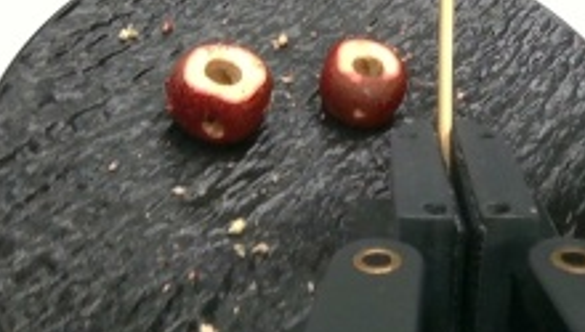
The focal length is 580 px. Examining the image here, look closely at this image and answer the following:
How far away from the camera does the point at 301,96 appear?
20.1 cm

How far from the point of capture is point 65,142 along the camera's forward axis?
0.172 m

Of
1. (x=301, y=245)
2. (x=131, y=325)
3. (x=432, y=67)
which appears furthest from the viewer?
(x=432, y=67)

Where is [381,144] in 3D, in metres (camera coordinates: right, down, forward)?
(0.030, -0.007, 0.192)

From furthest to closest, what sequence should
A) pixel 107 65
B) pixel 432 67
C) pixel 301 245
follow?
pixel 432 67
pixel 107 65
pixel 301 245

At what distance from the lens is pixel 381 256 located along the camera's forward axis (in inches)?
2.85

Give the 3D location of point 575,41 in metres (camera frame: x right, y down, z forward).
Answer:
(0.111, -0.049, 0.211)

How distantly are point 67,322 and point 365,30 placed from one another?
14.2 centimetres

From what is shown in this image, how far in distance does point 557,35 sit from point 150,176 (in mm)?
159

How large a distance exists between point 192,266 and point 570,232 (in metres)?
0.113

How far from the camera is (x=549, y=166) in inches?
7.34

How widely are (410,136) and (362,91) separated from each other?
0.088 metres

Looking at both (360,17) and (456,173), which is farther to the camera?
(360,17)

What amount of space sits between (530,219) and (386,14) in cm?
16.7

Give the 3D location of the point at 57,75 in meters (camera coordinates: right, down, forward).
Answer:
(-0.069, -0.027, 0.183)

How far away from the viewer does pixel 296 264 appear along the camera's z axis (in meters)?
0.163

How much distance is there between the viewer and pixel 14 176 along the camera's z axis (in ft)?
0.530

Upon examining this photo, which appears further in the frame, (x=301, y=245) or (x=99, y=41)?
(x=99, y=41)

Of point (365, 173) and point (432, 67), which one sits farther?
point (432, 67)

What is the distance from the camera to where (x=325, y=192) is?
0.588ft

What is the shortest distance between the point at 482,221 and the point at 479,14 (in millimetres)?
173

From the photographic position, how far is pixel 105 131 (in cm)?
17.8

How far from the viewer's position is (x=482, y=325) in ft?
0.249
